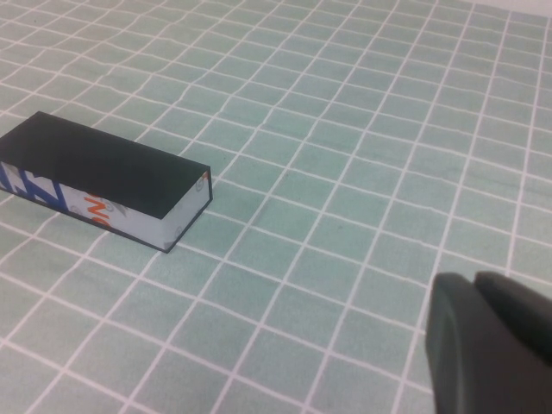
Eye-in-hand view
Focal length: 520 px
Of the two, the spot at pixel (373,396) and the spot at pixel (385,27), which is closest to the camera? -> the spot at pixel (373,396)
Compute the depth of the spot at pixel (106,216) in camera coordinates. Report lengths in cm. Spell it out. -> forty-one centimetres
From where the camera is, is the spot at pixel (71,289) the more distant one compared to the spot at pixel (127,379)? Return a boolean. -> true
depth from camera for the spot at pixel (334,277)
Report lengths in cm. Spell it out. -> forty centimetres
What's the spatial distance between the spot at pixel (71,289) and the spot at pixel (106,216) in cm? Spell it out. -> six centimetres
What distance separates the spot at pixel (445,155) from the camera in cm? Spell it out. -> fifty-one centimetres
